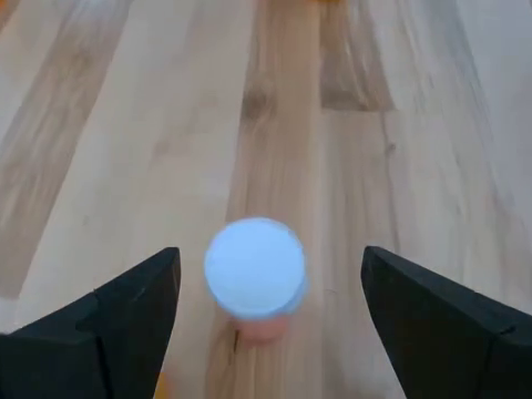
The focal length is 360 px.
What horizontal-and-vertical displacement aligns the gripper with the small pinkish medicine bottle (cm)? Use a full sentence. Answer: Centering the claw on the small pinkish medicine bottle means moving it 0.6 centimeters left and 1.0 centimeters up.
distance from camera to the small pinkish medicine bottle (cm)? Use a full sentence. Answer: The small pinkish medicine bottle lies at roughly 9.1 centimeters from the camera.
